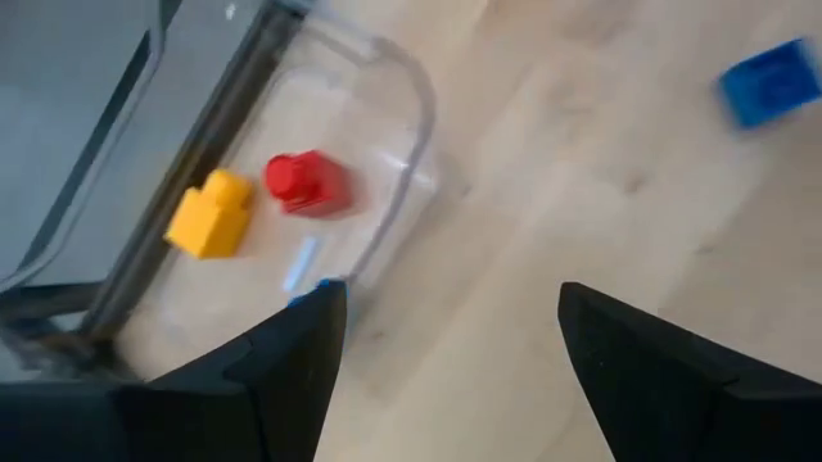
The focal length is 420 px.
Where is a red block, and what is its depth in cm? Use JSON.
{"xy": [306, 179], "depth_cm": 23.3}
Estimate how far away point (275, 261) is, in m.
0.296
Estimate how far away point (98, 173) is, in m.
0.352
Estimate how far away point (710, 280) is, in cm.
22.8
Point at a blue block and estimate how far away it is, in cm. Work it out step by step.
Position in the image: (768, 84)
Edge pixels: (759, 55), (784, 113)
Span in pixels = √((784 − 759)² + (113 − 55)²) = 63 px
Real span ≈ 3.1 cm
Depth = focal length × real span / span in pixels = 420 × 3.1 / 63 = 20.7 cm
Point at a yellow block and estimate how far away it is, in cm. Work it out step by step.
Position in the image: (209, 222)
Edge pixels: (194, 254), (233, 176)
Span in pixels = √((233 − 194)² + (254 − 176)²) = 87 px
Real span ≈ 5.7 cm
Depth = focal length × real span / span in pixels = 420 × 5.7 / 87 = 27.5 cm
